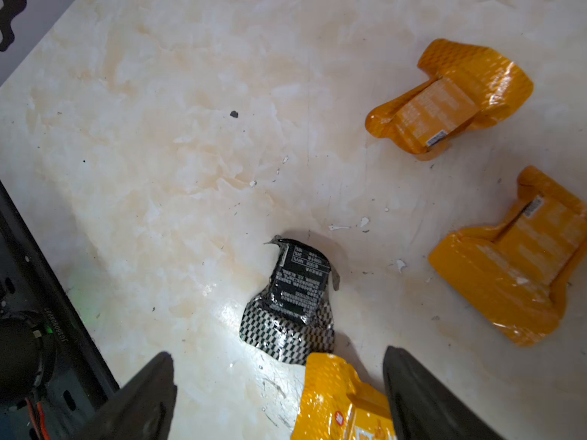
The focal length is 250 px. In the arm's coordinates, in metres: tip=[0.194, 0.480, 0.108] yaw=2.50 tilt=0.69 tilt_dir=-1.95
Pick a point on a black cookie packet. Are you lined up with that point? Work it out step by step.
Black cookie packet: pixel (287, 326)
Where the gripper would land if lowered vertically: (305, 326)
Offset right in the picture ≈ -0.012 m
Offset up in the picture ≈ 0.000 m
Picture right, in the arm's axes = (cos(yaw), sin(yaw)) = (cos(2.50), sin(2.50)) = (-0.801, 0.598)
Picture up, in the arm's axes = (-sin(yaw), cos(yaw)) = (-0.598, -0.801)
Move = offset right × picture right + offset up × picture up = -0.012 × (-0.801, 0.598) + 0.000 × (-0.598, -0.801) = (0.010, -0.007) m
New position = tip + move = (0.194, 0.480) + (0.010, -0.007) = (0.204, 0.473) m
Length of the move = √(0.010² + (-0.007)²) = 0.012 m
Lined up (within 0.02 m)? 0.012 < 0.02, so yes
